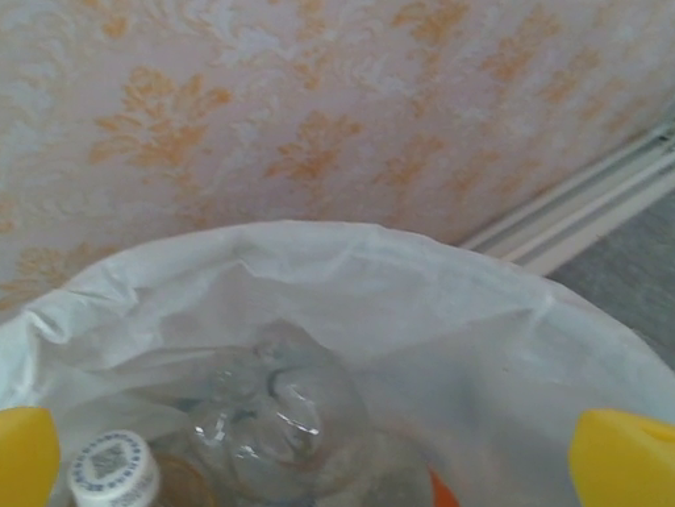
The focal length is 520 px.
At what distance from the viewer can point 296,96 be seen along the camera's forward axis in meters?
0.230

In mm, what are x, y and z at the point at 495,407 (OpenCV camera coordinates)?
(61, 60, 206)

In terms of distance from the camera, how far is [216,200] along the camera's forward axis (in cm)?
25.7

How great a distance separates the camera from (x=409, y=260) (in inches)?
6.80

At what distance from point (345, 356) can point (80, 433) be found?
104 mm

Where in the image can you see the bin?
[287, 254]

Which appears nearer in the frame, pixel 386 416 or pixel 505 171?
pixel 386 416

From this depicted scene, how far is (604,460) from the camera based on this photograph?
0.087m

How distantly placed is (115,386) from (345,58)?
165mm

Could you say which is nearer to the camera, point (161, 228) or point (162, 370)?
point (162, 370)

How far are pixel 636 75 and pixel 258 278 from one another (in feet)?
1.391

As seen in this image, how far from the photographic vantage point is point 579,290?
0.474 meters

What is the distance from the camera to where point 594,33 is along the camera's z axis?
34.8 centimetres

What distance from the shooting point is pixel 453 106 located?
1.043 ft

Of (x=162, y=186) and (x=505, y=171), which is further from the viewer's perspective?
(x=505, y=171)

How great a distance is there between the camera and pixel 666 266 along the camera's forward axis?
1.594ft

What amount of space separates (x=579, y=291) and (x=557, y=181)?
0.148 meters

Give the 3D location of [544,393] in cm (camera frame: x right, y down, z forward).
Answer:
(6.9, 4.6, 17.7)
